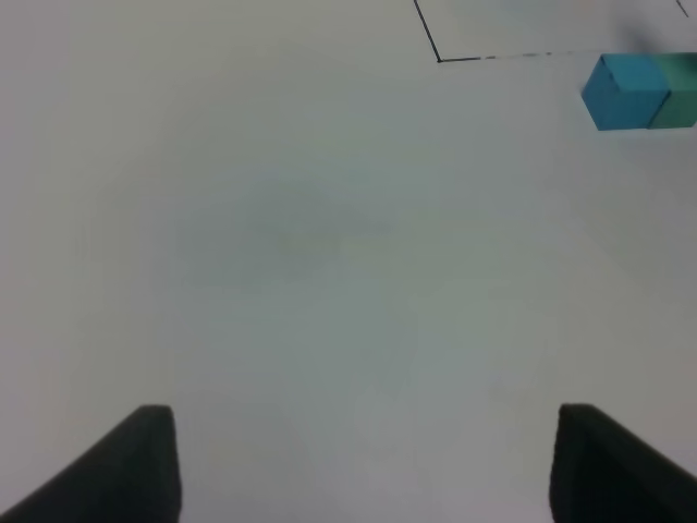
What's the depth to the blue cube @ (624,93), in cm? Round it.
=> 44 centimetres
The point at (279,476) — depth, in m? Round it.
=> 0.31 metres
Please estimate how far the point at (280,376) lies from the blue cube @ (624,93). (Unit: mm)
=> 292 millimetres
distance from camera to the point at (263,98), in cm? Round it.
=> 48 centimetres
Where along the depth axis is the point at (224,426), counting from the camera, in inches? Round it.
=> 13 inches
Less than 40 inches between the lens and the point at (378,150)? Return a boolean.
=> true
